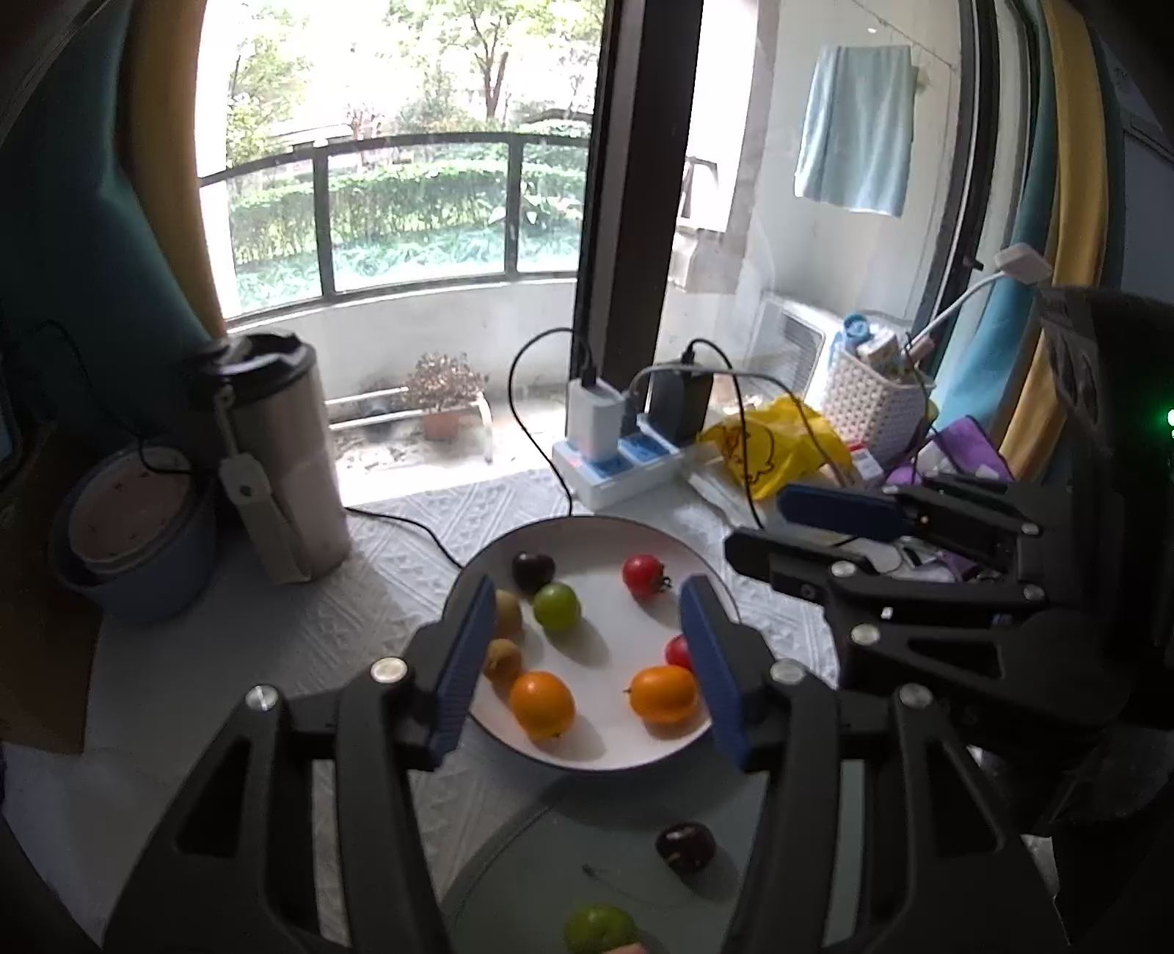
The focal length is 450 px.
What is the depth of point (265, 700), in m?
0.06
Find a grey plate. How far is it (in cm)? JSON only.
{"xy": [529, 851], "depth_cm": 16.1}
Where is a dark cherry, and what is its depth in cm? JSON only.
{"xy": [533, 571], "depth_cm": 28.0}
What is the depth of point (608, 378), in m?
0.45
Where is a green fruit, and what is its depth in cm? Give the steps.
Pixel: (555, 607)
Edge pixels: (535, 621), (576, 596)
Span in the image = √((576 − 535)² + (621 − 596)²) = 48 px
Physical span ≈ 2.9 cm
Distance = focal length × physical span ÷ span in the image = 450 × 2.9 ÷ 48 = 27.2 cm
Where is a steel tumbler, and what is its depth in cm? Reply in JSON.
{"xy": [274, 456], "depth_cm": 20.7}
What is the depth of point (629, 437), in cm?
40.3
